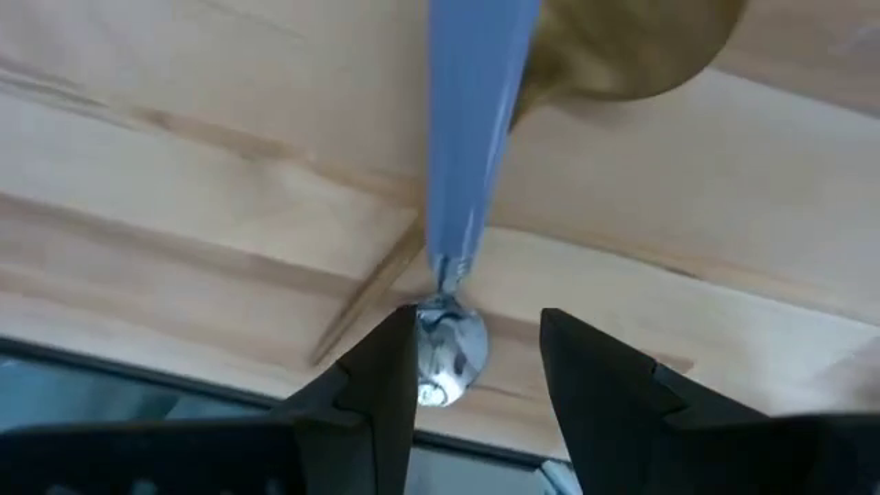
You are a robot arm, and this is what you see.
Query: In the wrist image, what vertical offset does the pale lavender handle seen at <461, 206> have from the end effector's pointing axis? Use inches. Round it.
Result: up: 1 inch
